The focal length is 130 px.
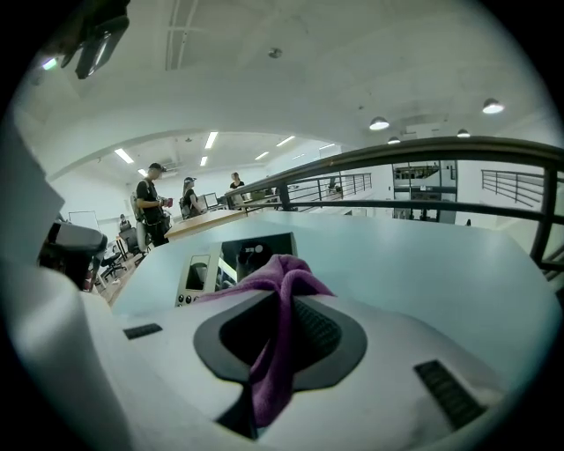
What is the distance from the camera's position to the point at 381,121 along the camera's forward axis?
7.743 feet

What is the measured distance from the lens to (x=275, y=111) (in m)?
2.336

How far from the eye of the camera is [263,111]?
7.264 feet

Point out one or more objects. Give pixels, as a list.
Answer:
- railing [423,175]
- cloth [279,344]

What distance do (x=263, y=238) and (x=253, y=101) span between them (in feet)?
9.931

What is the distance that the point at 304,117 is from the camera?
276.3 centimetres

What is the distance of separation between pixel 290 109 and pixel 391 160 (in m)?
3.125

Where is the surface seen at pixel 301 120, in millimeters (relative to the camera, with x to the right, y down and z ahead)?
(466, -2488, 2767)

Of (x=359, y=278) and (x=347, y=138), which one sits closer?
(x=359, y=278)

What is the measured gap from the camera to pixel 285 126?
2.642 m

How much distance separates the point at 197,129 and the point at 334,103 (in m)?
3.472

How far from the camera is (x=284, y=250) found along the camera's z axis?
5.66 inches

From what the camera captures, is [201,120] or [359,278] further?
[201,120]

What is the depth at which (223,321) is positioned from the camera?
0.065m

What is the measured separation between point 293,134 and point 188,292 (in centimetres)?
357.2

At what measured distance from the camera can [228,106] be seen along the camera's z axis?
182.0 cm

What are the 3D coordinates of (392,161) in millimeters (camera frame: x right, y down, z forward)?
(416, -229, 393)

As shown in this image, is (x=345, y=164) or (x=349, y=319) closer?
(x=349, y=319)
